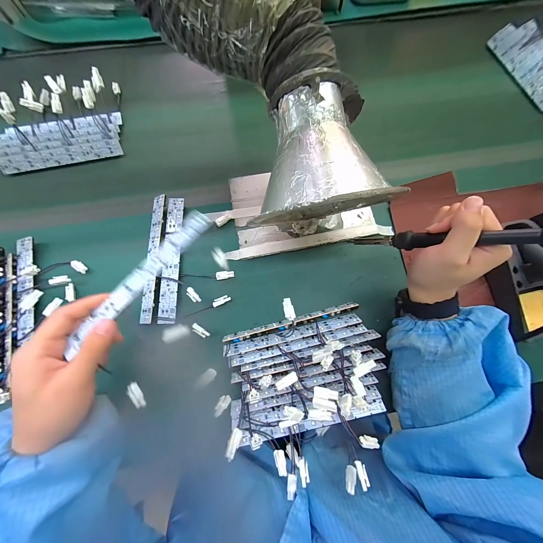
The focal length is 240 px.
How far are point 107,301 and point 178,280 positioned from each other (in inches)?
4.22

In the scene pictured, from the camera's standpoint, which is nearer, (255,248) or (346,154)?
(346,154)

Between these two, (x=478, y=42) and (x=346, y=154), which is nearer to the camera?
(x=346, y=154)

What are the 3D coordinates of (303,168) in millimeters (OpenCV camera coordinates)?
(30, -95, 219)

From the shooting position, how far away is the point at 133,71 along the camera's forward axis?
0.480 meters

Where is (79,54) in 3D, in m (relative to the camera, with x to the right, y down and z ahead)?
(-0.377, -0.427, 0.464)

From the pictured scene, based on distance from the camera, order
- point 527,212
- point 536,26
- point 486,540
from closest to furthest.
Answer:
point 486,540, point 527,212, point 536,26

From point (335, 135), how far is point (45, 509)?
41.3cm

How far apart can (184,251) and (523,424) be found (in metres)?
0.479

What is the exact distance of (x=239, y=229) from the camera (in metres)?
0.370

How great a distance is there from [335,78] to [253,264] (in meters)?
0.235

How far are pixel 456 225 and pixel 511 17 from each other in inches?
27.78

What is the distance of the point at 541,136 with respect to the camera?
47.3 cm

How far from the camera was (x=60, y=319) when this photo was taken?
219mm

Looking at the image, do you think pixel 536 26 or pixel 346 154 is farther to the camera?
pixel 536 26

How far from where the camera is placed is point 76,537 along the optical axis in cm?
22.4

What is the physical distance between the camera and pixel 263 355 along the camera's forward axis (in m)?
0.312

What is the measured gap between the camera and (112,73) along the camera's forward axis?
46.3 cm

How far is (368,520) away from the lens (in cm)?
25.4

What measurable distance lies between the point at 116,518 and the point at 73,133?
1.789ft

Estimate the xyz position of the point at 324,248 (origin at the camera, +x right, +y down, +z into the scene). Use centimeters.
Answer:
(8.3, -3.6, 37.3)

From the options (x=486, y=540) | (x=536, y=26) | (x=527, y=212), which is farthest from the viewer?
(x=536, y=26)

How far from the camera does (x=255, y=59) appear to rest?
0.238m
